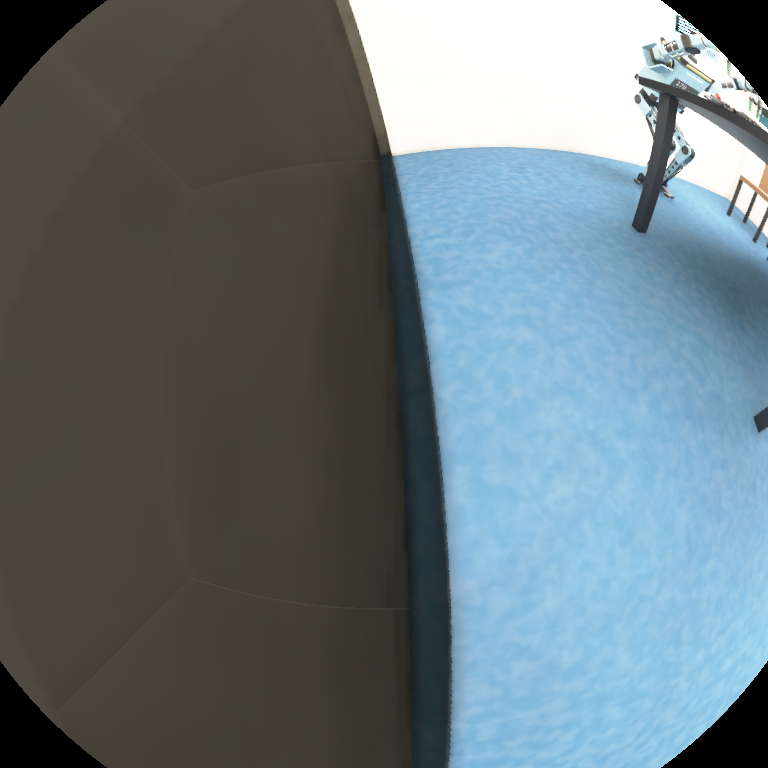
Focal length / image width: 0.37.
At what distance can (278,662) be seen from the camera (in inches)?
3.26

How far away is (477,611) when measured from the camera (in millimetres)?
403

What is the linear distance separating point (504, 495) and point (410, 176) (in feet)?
5.48

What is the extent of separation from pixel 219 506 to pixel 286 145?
9.92 inches

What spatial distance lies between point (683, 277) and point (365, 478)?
1417 millimetres

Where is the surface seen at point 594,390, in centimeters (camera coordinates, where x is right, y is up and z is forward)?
(51.1, -1.6, 56.3)

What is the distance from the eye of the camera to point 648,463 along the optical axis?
0.44 meters

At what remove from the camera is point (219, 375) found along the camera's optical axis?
10.0 centimetres

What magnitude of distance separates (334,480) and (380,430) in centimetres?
20.0

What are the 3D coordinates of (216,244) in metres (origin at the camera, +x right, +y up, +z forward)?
(-0.073, 0.061, 0.099)

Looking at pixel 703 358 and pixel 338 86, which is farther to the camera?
pixel 703 358

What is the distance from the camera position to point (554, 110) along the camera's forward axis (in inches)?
45.05

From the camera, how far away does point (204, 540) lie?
7.5 cm

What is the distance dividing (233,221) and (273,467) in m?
0.12

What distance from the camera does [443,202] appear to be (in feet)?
3.65

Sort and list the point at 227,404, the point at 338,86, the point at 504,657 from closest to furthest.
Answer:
the point at 227,404
the point at 504,657
the point at 338,86

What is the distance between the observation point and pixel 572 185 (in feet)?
3.55

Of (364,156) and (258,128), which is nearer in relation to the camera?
(258,128)

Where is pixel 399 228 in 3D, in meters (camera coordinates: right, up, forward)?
(0.063, 0.635, 1.047)

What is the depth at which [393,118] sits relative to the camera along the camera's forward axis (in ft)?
4.57

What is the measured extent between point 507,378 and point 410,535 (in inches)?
16.27

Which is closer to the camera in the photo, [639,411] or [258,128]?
[258,128]

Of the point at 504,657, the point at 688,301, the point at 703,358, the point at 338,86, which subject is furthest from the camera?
the point at 688,301
